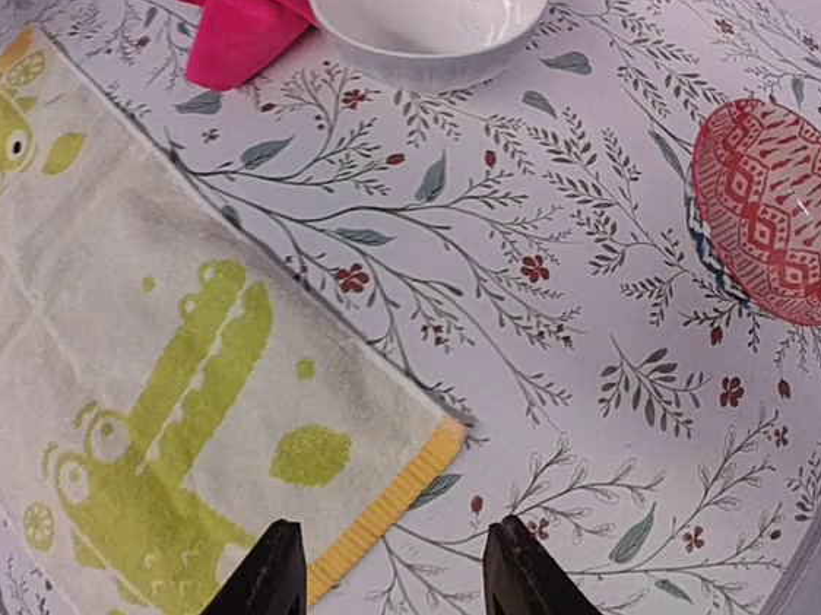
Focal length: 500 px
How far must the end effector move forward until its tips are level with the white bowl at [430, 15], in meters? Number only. 0.231
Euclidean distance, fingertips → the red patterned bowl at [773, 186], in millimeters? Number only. 273
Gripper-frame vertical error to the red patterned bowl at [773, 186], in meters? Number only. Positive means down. -0.045
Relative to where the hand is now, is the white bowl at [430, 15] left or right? right
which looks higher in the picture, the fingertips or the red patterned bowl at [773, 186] the red patterned bowl at [773, 186]
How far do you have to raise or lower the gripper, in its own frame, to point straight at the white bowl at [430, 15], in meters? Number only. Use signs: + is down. -0.118
